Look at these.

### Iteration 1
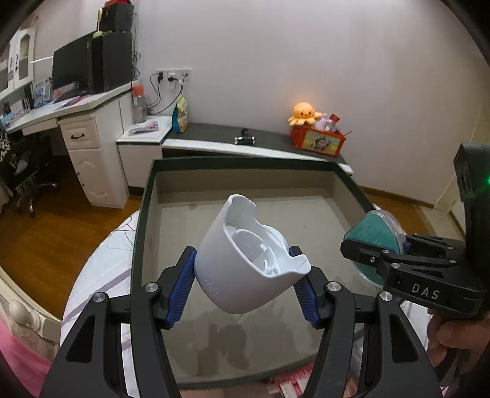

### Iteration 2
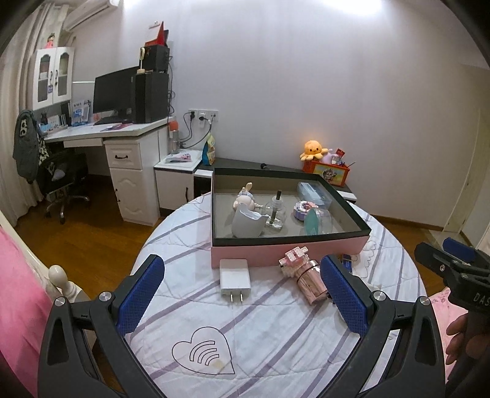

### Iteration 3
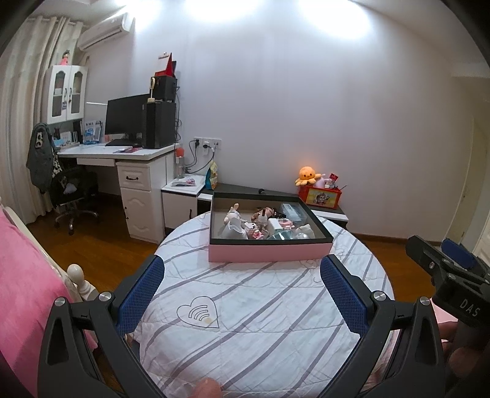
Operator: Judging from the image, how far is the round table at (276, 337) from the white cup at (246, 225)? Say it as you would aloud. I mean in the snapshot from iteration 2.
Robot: Seventeen centimetres
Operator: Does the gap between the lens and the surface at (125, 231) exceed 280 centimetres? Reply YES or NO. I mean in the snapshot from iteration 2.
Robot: NO
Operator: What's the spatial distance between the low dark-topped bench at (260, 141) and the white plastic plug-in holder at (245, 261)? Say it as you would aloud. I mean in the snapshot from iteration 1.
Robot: One hundred twelve centimetres
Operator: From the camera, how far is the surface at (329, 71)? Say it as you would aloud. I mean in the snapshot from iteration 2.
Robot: One hundred eight centimetres
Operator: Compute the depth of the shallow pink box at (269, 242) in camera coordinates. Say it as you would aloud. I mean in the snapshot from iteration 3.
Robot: Thirty-seven centimetres
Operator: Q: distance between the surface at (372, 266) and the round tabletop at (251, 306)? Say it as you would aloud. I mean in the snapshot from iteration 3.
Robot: Thirty-four centimetres
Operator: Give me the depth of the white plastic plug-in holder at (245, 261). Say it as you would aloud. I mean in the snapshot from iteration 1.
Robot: Eight centimetres
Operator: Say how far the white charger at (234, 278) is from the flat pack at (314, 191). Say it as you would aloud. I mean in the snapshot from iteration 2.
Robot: Thirty centimetres
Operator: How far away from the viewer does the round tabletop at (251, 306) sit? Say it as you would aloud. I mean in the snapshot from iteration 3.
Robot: Twenty-eight centimetres
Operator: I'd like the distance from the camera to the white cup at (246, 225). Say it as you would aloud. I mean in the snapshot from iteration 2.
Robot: Twenty-nine centimetres
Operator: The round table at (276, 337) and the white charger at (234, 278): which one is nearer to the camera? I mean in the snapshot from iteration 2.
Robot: The round table
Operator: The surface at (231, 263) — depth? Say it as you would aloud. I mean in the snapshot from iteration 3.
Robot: Thirty-eight centimetres
